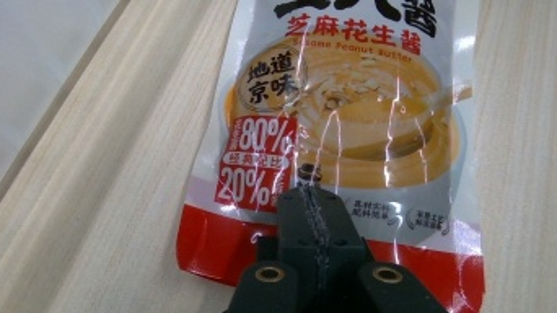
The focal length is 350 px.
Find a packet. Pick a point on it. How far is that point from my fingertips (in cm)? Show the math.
Where the fingertips would meet: pixel (307, 216), depth ≈ 11.2 cm
Packet: pixel (342, 113), depth ≈ 10.7 cm
Ahead = object depth - fingertip depth = 10.7 - 11.2 = -0.5 cm
Right of the fingertips ≈ 1.0 cm
Down from the fingertips ≈ -3.2 cm
Total distance = √(ahead² + right² + down²) = √((-0.5)² + 1.0² + (-3.2)²) = 3.4 cm
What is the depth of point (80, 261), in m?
0.108
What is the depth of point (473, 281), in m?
0.103
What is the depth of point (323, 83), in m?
0.110
